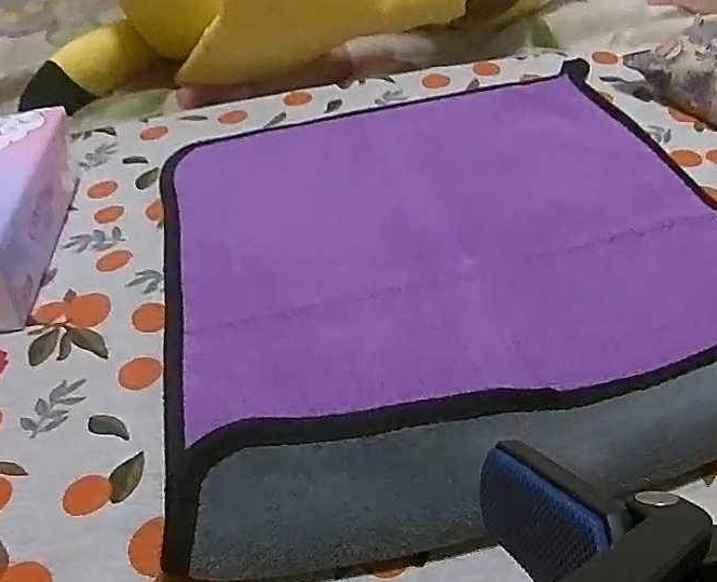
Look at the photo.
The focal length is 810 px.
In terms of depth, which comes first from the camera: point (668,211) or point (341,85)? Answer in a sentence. Between point (668,211) and point (341,85), the lens is nearest to point (668,211).
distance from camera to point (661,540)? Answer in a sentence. The estimated depth of point (661,540) from the camera is 91 millimeters.
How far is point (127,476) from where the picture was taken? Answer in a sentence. The depth of point (127,476) is 301 millimeters.
